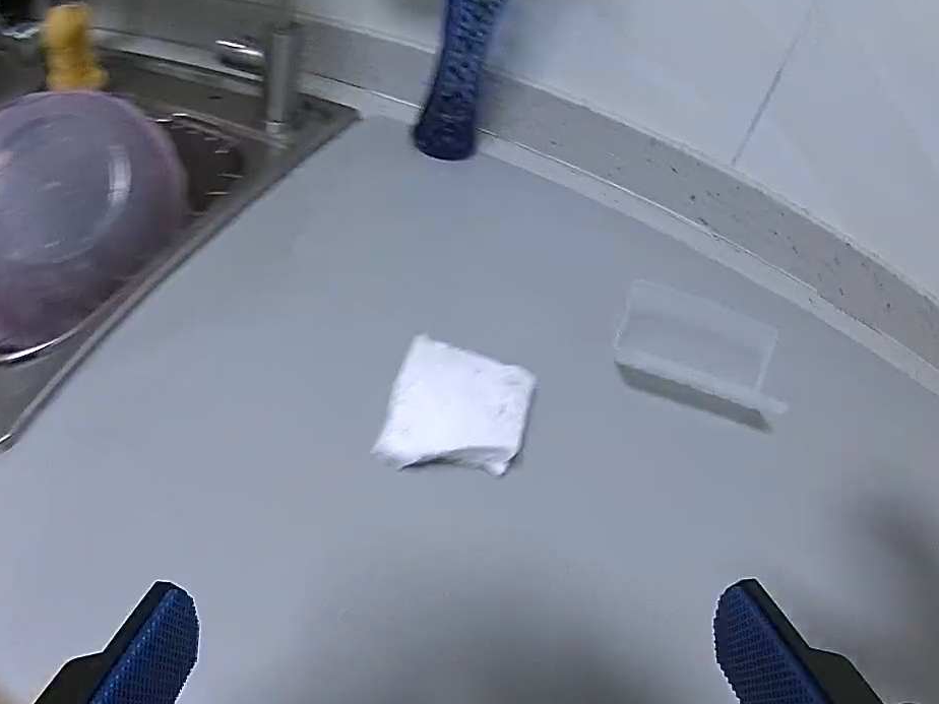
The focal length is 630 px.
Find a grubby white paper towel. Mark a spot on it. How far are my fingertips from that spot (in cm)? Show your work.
Where the fingertips would meet: pixel (456, 580), depth ≈ 13.1 cm
Grubby white paper towel: pixel (459, 404), depth ≈ 30.4 cm
Ahead = object depth - fingertip depth = 30.4 - 13.1 = 17.3 cm
Right of the fingertips ≈ 0.1 cm
Down from the fingertips ≈ -4.1 cm
Distance = sqrt(ahead^2 + right^2 + down^2) = sqrt(17.3^2 + 0.1^2 + (-4.1)^2) = 17.8 cm
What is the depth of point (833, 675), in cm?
7.5
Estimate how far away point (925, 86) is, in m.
0.322
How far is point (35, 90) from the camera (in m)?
0.544
